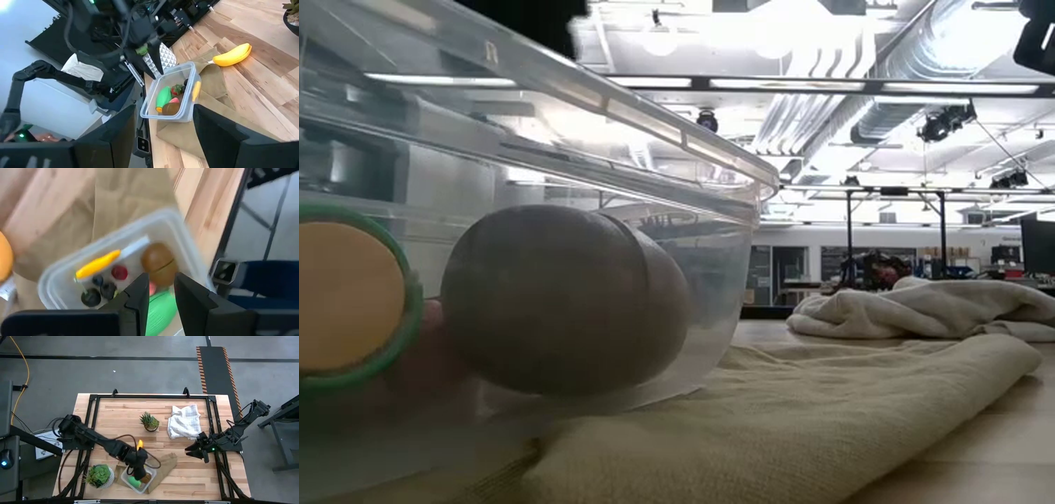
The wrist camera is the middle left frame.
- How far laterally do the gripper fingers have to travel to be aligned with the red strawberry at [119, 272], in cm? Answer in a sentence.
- Laterally, the red strawberry at [119, 272] lies away from the gripper tips by 5.6 cm left.
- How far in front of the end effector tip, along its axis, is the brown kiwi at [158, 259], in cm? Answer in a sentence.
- Along the gripper's pointing direction, the brown kiwi at [158, 259] lies ahead of the fingertips by 9.4 cm.
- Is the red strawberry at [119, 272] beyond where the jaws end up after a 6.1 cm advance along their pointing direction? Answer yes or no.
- Yes.
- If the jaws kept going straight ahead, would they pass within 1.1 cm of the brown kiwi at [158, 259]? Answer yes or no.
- No.
